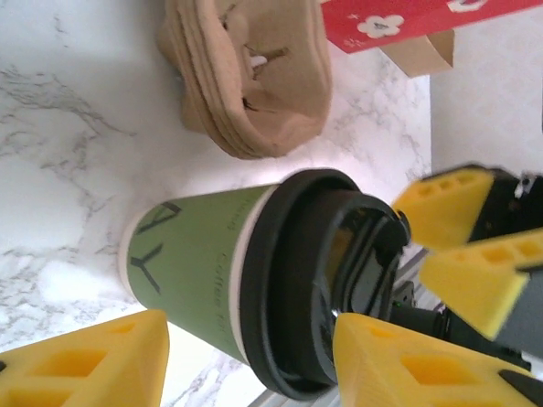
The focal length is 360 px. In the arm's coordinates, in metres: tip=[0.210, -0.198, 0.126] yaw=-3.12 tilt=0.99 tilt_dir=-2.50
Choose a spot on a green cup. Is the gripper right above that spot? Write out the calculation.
Green cup: pixel (200, 265)
Going straight down, the gripper lands at: (64, 277)
Gap right in the image ≈ 0.014 m
Gap up in the image ≈ 0.012 m
Image right, in the arm's axes = (cos(yaw), sin(yaw)) = (cos(-3.12), sin(-3.12)) = (-1.000, -0.022)
Image up, in the arm's axes = (-sin(yaw), cos(yaw)) = (0.022, -1.000)
Move = gap right × image right + gap up × image up = 0.014 × (-1.000, -0.022) + 0.012 × (0.022, -1.000) = (-0.014, -0.012) m
Target = tip + move = (0.210, -0.198) + (-0.014, -0.012) = (0.196, -0.210) m
Distance to move = √((-0.014)² + (-0.012)²) = 0.018 m
Lined up (within 0.02 m)? 0.018 < 0.02, so yes
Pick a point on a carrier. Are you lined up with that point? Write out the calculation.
Carrier: pixel (250, 73)
Going straight down, the gripper lands at: (64, 277)
Gap right in the image ≈ 0.104 m
Gap up in the image ≈ 0.122 m
Image right, in the arm's axes = (cos(yaw), sin(yaw)) = (cos(-3.12), sin(-3.12)) = (-1.000, -0.022)
Image up, in the arm's axes = (-sin(yaw), cos(yaw)) = (0.022, -1.000)
Move = gap right × image right + gap up × image up = 0.104 × (-1.000, -0.022) + 0.122 × (0.022, -1.000) = (-0.101, -0.124) m
Target = tip + move = (0.210, -0.198) + (-0.101, -0.124) = (0.109, -0.322) m
Distance to move = √((-0.101)² + (-0.124)²) = 0.160 m
Lined up (within 0.02 m)? 0.160 ≥ 0.02, so no
